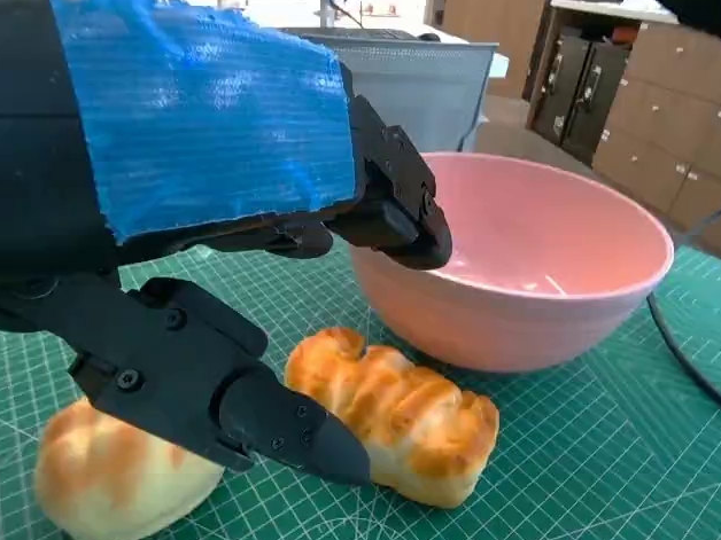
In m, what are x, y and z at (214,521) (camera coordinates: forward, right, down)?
(0.200, -0.066, 0.113)

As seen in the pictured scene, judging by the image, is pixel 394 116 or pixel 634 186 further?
pixel 634 186

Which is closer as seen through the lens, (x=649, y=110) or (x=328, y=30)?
(x=328, y=30)

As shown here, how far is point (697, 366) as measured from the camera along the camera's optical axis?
306 mm

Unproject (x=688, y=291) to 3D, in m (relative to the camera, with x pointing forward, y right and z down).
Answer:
(0.384, 0.283, 0.019)

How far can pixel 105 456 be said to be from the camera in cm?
17.2

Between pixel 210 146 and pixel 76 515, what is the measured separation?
0.560 feet

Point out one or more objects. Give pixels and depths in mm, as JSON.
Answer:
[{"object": "round bun", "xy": [115, 474], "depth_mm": 170}]

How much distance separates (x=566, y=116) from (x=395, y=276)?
3101 millimetres

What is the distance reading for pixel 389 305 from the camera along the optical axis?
0.253 m

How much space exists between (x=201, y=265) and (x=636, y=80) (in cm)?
265.1

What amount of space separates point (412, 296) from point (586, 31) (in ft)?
10.558

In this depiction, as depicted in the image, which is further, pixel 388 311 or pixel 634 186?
pixel 634 186

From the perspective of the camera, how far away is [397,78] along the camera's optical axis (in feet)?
3.528

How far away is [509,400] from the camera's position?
0.270 metres

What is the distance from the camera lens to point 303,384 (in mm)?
231

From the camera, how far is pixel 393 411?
0.679ft

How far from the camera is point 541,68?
301.3 cm
